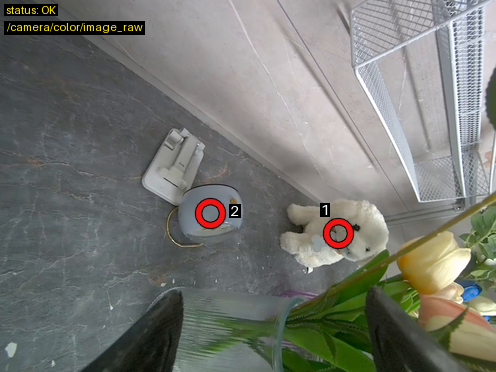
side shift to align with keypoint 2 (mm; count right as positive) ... -81
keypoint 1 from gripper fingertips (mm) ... 396
